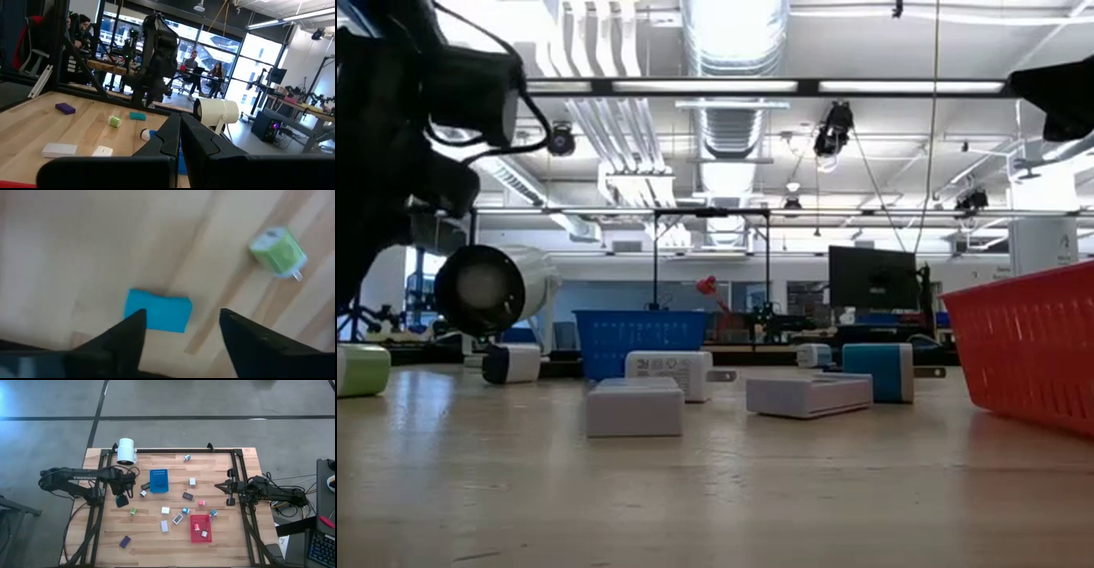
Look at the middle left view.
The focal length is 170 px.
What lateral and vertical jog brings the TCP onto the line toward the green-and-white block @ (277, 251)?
Translate 3.2 in to the right and 1.4 in up.
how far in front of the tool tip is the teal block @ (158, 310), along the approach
Estimated 1.9 in.
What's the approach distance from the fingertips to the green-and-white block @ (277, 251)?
1.8 in forward.
